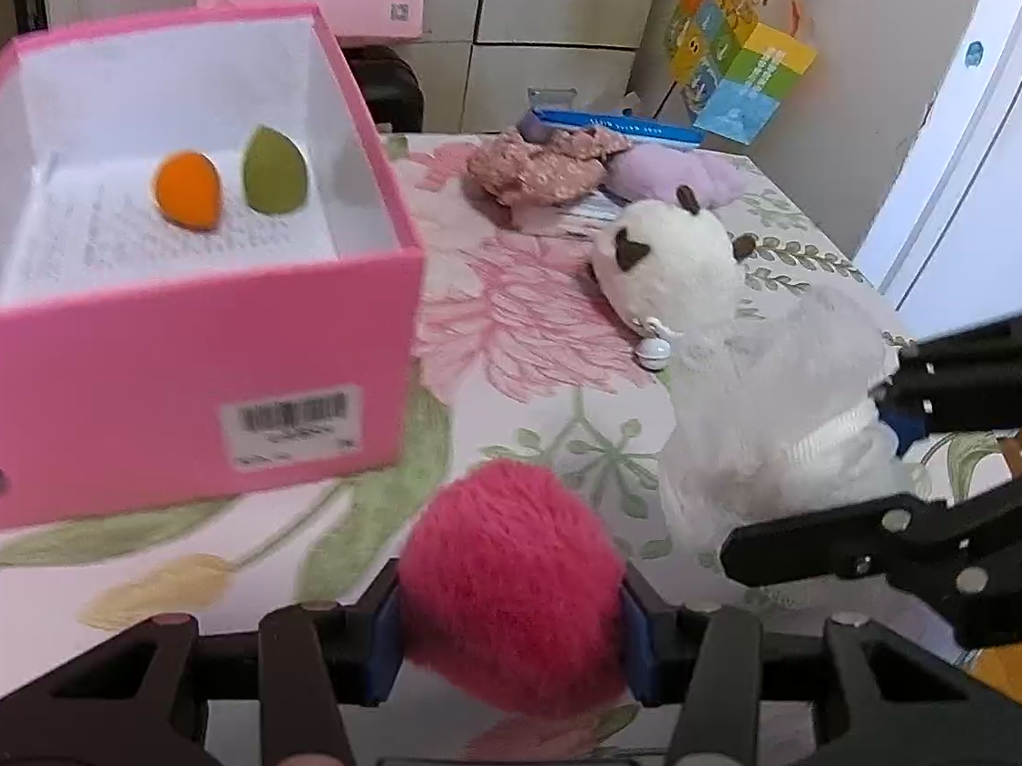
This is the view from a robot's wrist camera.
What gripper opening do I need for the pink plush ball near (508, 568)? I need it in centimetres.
4.5 centimetres

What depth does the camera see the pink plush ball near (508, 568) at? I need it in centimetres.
12.8 centimetres

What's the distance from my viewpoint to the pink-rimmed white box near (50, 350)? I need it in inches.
6.6 inches

